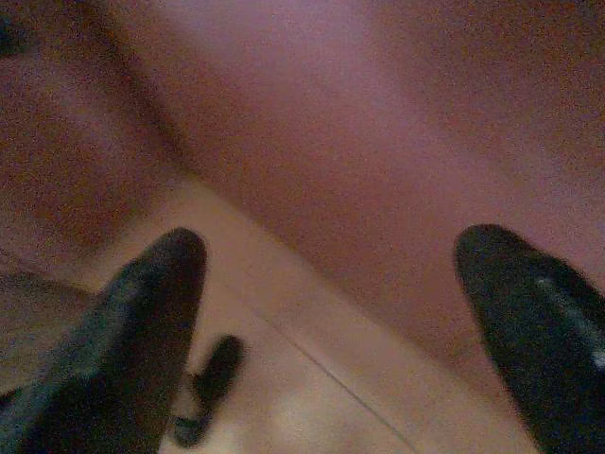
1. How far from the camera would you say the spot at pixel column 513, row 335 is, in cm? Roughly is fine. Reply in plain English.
The spot at pixel column 513, row 335 is at a depth of 7 cm.
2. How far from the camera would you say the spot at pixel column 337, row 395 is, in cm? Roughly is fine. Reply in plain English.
The spot at pixel column 337, row 395 is at a depth of 64 cm.
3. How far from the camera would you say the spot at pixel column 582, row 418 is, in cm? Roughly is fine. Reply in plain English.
The spot at pixel column 582, row 418 is at a depth of 6 cm.
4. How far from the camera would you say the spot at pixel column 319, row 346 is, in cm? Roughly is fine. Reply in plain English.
The spot at pixel column 319, row 346 is at a depth of 68 cm.
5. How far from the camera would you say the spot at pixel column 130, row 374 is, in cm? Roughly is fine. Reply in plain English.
The spot at pixel column 130, row 374 is at a depth of 6 cm.
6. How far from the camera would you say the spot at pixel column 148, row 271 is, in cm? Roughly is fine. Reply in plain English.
The spot at pixel column 148, row 271 is at a depth of 7 cm.
